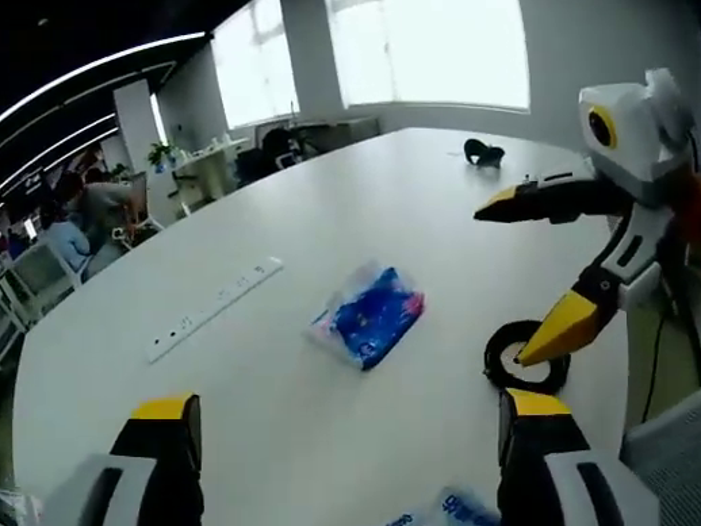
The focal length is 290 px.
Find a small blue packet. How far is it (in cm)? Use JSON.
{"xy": [368, 315], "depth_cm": 35.6}
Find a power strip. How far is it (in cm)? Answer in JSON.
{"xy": [265, 268], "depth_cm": 51.9}
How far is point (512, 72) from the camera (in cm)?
136.5
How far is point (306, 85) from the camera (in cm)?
251.4
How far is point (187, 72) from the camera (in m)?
3.569
